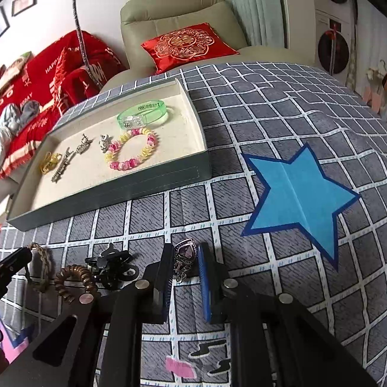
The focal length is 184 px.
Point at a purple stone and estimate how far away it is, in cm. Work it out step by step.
Location: (185, 257)
Edge pixels: (185, 239), (185, 278)
Size in pixels = 278 - 239 = 39 px
Physical size ≈ 3.0 cm
Depth = focal length * physical size / size in pixels = 184 * 3.0 / 39 = 14.2 cm
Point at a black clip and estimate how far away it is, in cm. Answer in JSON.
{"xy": [112, 264], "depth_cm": 13.4}
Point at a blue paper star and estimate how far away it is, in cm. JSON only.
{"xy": [299, 194], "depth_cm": 14.2}
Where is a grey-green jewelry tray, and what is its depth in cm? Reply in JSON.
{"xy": [118, 190], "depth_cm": 16.2}
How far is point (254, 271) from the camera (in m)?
0.119
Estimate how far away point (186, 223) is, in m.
0.152
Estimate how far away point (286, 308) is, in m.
0.054
